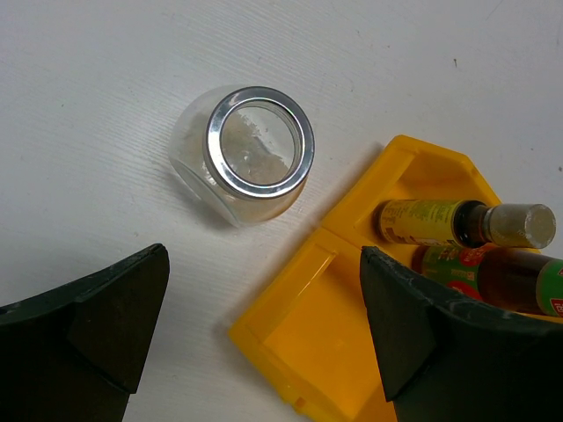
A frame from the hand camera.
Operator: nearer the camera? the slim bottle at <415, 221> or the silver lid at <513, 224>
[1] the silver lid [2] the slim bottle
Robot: [1] the silver lid
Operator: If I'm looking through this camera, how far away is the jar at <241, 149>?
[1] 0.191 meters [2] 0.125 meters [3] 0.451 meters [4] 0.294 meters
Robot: [4] 0.294 meters
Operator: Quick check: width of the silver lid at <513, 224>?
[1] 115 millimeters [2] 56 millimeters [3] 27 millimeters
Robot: [3] 27 millimeters
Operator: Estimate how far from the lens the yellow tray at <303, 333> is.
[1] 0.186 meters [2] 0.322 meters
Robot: [2] 0.322 meters
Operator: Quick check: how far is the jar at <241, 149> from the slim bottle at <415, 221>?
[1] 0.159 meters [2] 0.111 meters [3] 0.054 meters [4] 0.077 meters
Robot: [1] 0.159 meters
